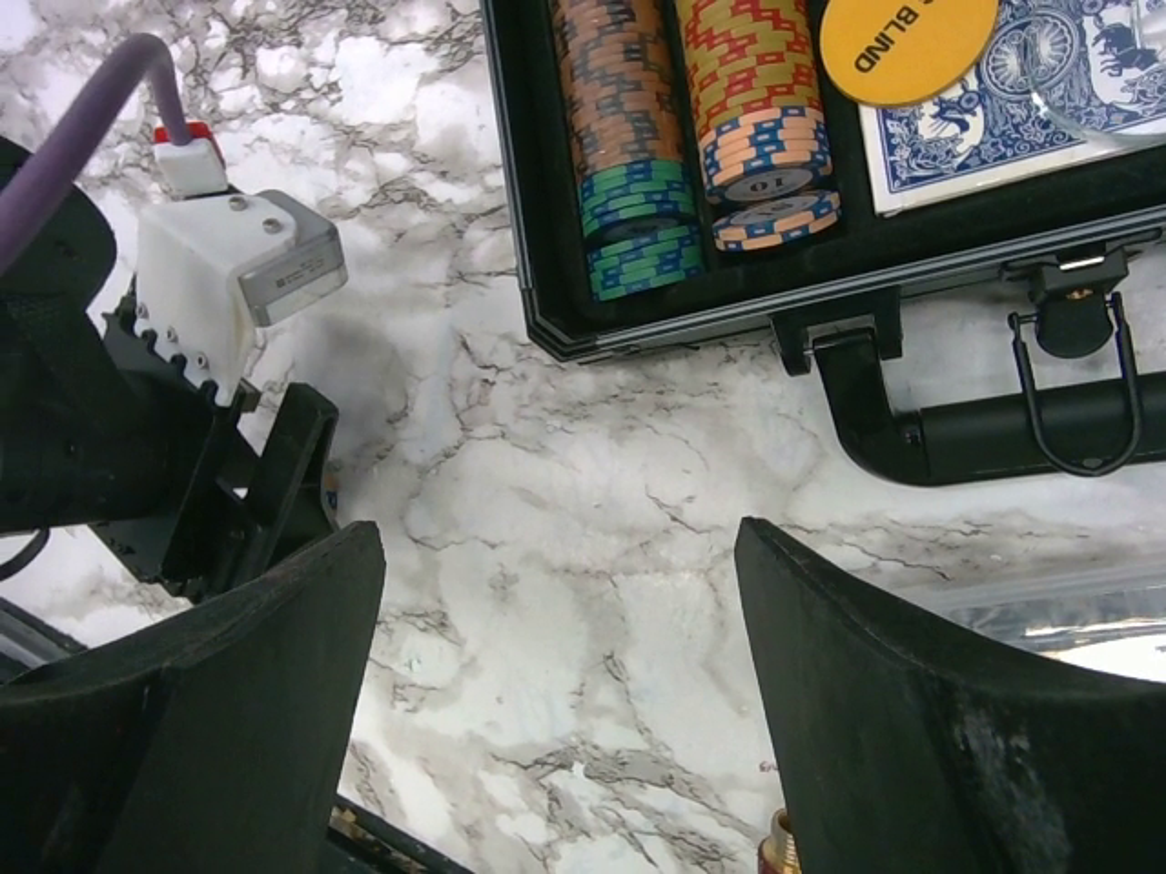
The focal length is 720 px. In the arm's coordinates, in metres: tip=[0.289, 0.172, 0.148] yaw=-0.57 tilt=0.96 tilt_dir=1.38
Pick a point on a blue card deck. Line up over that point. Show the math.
Blue card deck: at (1039, 91)
Spot straight below the gripper: (738, 489)
Gap right in the picture ≈ 0.094 m
Gap up in the picture ≈ 0.113 m
Picture right, in the arm's axes = (cos(yaw), sin(yaw)) = (cos(-0.57), sin(-0.57)) = (0.842, -0.540)
Picture up, in the arm's axes = (-sin(yaw), cos(yaw)) = (0.540, 0.842)
Move = gap right × picture right + gap up × picture up = 0.094 × (0.842, -0.540) + 0.113 × (0.540, 0.842) = (0.140, 0.044) m
Goal = tip + move = (0.289, 0.172) + (0.140, 0.044) = (0.429, 0.216) m
Distance to move = √(0.140² + 0.044²) = 0.147 m
Lined up already (within 0.02 m)? 0.147 ≥ 0.02, so no
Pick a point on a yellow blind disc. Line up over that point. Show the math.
Yellow blind disc: at (902, 40)
Spot straight below the gripper: (738, 489)
Gap right in the picture ≈ 0.061 m
Gap up in the picture ≈ 0.135 m
Picture right, in the arm's axes = (cos(yaw), sin(yaw)) = (cos(-0.57), sin(-0.57)) = (0.842, -0.540)
Picture up, in the arm's axes = (-sin(yaw), cos(yaw)) = (0.540, 0.842)
Move = gap right × picture right + gap up × picture up = 0.061 × (0.842, -0.540) + 0.135 × (0.540, 0.842) = (0.124, 0.081) m
Goal = tip + move = (0.289, 0.172) + (0.124, 0.081) = (0.413, 0.253) m
Distance to move = √(0.124² + 0.081²) = 0.148 m
Lined up already (within 0.02 m)? 0.148 ≥ 0.02, so no
